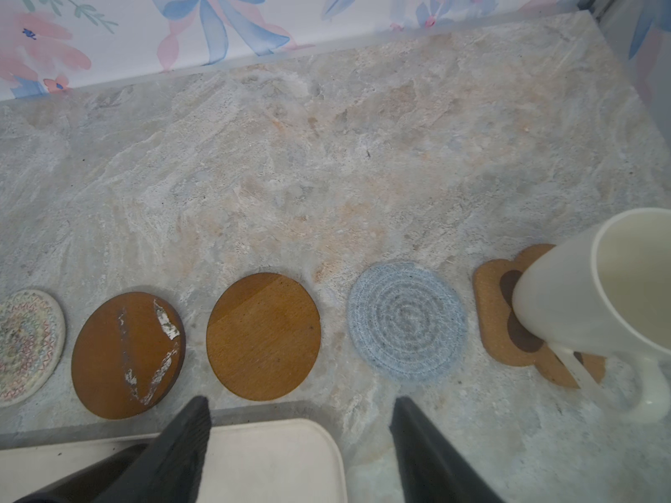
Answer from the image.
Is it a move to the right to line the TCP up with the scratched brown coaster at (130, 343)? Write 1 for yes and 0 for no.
0

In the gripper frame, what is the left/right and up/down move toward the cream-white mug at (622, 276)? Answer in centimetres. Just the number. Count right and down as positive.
(24.5, 2.4)

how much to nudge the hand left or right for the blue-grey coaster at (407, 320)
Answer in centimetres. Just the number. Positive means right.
10.1

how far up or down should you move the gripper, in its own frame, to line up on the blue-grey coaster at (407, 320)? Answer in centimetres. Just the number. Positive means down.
8.3

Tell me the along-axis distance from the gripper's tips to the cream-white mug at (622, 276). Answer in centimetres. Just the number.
11.7

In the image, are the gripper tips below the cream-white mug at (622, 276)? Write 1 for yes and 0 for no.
1

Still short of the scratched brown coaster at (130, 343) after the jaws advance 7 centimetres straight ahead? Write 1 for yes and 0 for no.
1

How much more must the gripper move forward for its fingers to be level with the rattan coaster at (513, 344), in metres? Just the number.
0.122

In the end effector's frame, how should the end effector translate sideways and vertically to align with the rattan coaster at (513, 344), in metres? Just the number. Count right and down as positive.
(0.190, 0.092)

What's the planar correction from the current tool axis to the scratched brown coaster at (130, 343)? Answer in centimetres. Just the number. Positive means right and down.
(-16.0, 10.9)

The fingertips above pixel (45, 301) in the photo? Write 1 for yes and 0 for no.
0

